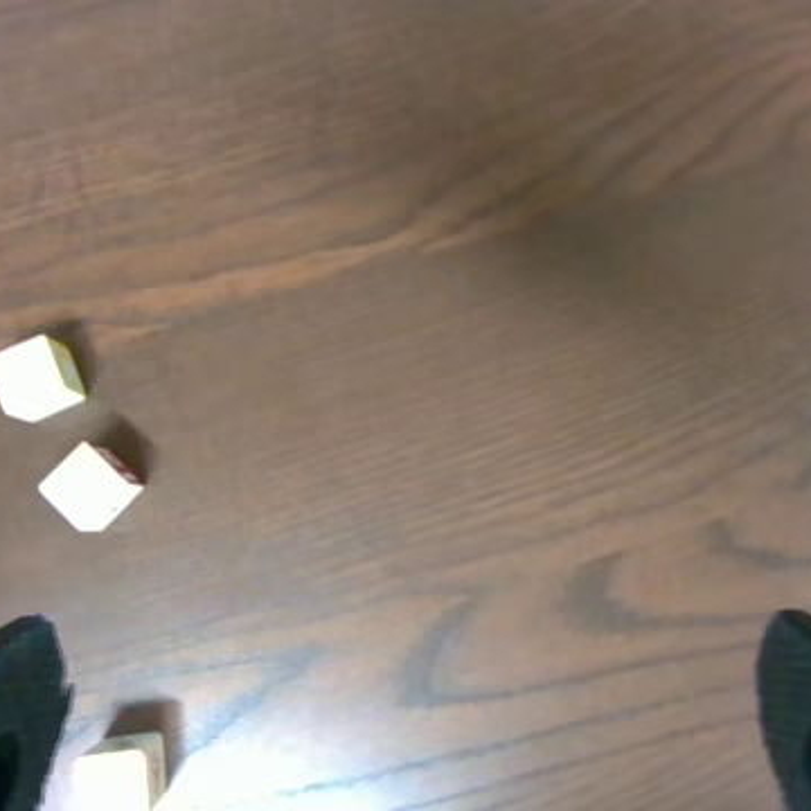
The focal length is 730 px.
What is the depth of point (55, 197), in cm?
39.7
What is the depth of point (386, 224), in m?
0.399
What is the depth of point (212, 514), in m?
0.370
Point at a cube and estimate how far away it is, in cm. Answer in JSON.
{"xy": [37, 384], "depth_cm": 34.9}
